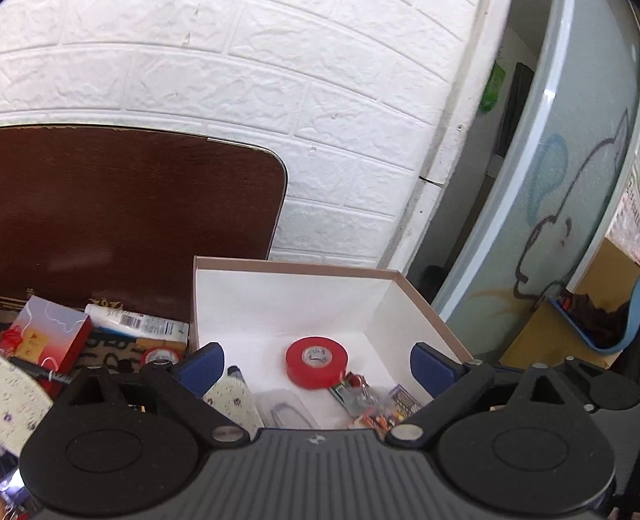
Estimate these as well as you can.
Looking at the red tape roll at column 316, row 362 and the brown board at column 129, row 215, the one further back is the red tape roll.
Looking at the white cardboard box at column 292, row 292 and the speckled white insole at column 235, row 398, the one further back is the white cardboard box.
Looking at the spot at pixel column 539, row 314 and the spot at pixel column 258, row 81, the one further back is the spot at pixel column 539, row 314.
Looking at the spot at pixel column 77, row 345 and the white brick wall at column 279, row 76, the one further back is the white brick wall at column 279, row 76.
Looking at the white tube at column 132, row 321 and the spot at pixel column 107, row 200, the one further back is the white tube at column 132, row 321.
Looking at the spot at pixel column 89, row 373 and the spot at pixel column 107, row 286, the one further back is the spot at pixel column 107, row 286.
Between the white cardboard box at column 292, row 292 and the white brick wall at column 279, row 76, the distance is 24.8cm.
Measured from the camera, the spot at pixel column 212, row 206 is 29.7cm away.
